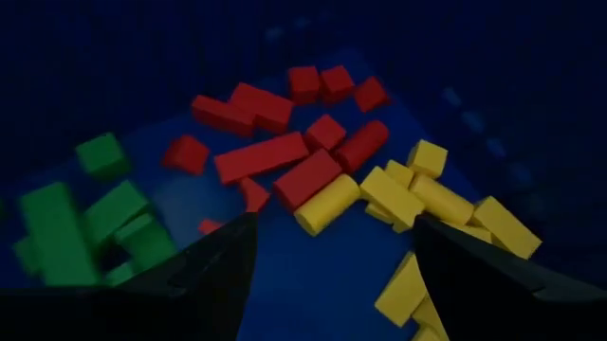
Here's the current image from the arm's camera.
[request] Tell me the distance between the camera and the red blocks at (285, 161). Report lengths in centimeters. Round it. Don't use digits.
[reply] Thirty centimetres.
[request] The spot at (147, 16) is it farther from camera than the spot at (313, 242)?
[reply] No.
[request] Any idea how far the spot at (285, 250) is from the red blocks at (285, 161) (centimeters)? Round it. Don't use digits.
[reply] Eight centimetres.
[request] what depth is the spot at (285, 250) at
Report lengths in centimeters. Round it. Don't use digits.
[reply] Twenty-nine centimetres.
